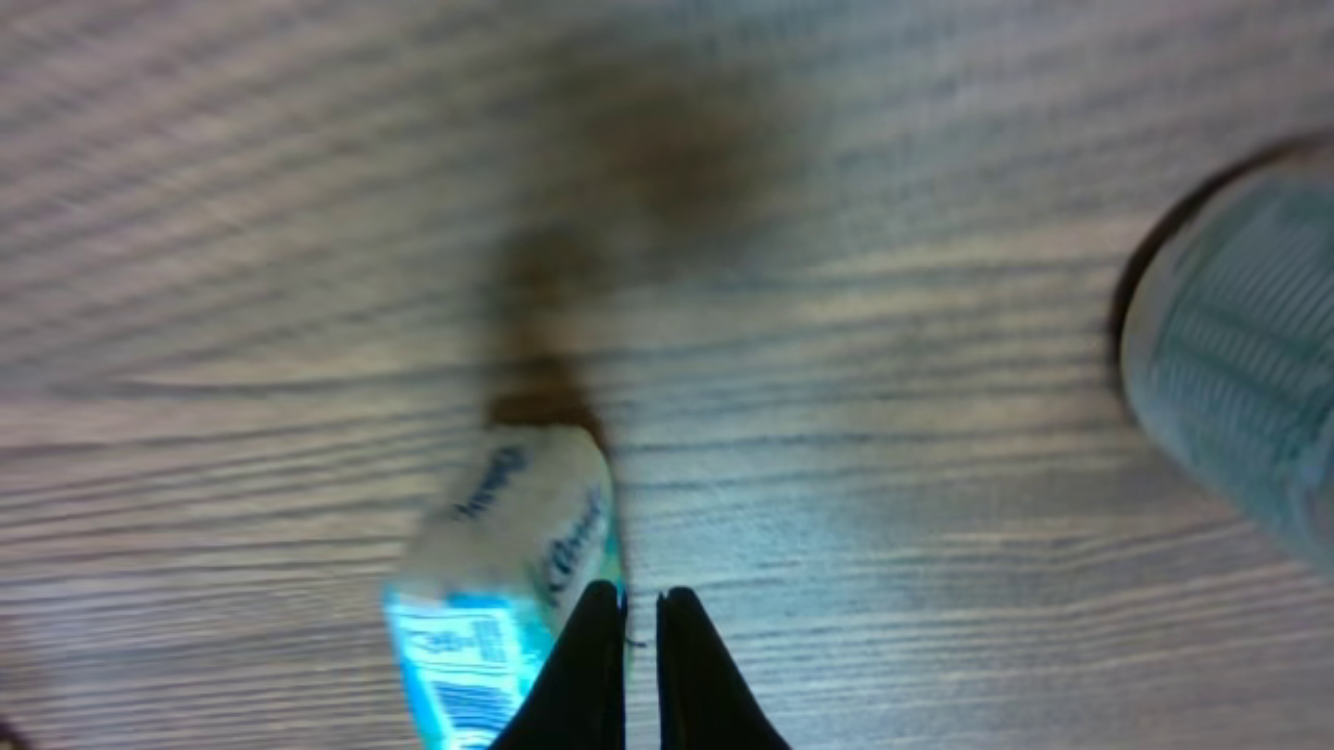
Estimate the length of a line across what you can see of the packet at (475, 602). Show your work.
Physical size ≈ 5.4 cm
Endpoints: (403, 684), (604, 458)
Apparent size = √((604 − 403)² + (684 − 458)²) = 302 px
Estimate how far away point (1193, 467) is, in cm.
12.0
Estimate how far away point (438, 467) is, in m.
0.15
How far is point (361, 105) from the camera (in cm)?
12.2
